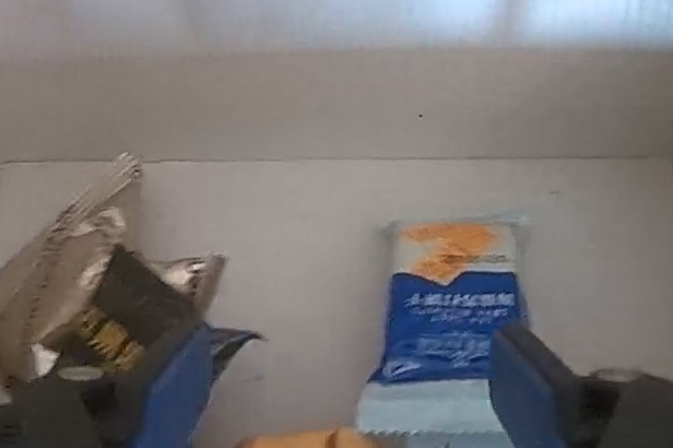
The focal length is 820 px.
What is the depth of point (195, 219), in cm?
30.2
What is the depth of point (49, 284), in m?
0.250
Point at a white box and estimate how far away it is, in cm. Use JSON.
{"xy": [306, 91], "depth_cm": 27.5}
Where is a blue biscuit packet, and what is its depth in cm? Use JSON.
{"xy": [452, 289], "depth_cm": 23.4}
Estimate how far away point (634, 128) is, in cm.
27.2
